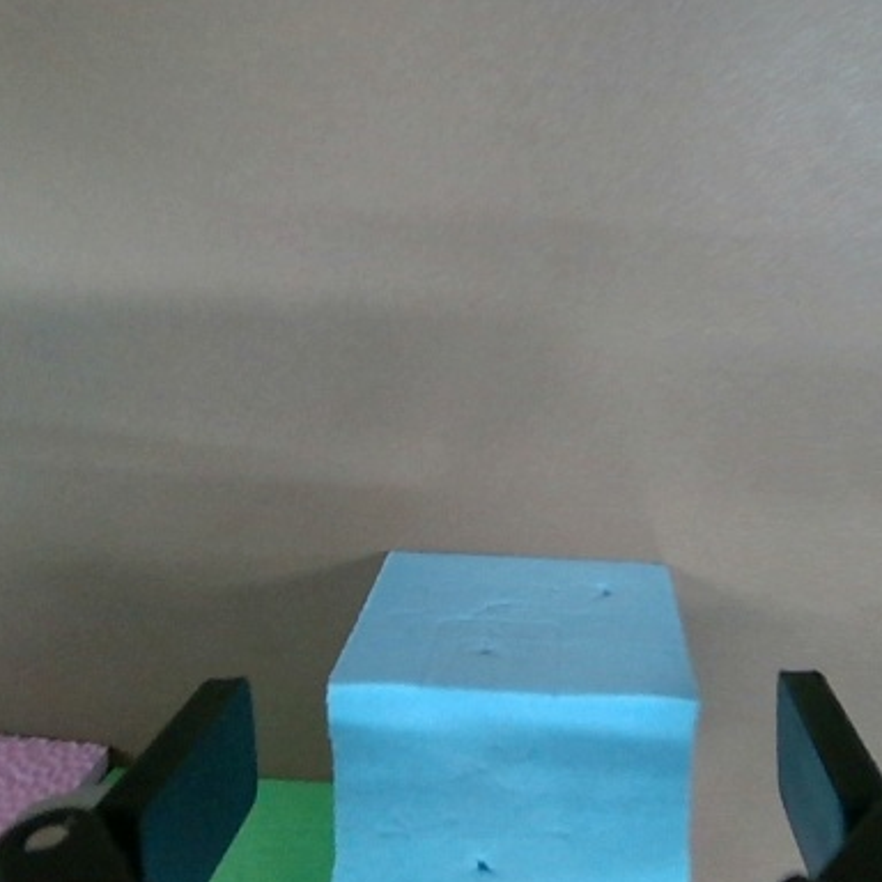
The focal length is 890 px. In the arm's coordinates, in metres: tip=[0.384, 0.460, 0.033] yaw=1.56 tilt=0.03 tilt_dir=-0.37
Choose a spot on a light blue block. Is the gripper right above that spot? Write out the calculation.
Light blue block: pixel (515, 694)
Going straight down, the gripper lands at: (516, 690)
Offset right in the image ≈ 0.002 m
Offset up in the image ≈ 0.014 m
Image right, in the arm's axes = (cos(yaw), sin(yaw)) = (cos(1.56), sin(1.56)) = (0.011, 1.000)
Image up, in the arm's axes = (-sin(yaw), cos(yaw)) = (-1.000, 0.011)
Move = offset right × image right + offset up × image up = 0.002 × (0.011, 1.000) + 0.014 × (-1.000, 0.011) = (-0.014, 0.002) m
New position = tip + move = (0.384, 0.460) + (-0.014, 0.002) = (0.370, 0.462) m
Distance to move = √((-0.014)² + 0.002²) = 0.014 m
Lined up (within 0.02 m)? 0.014 < 0.02, so yes
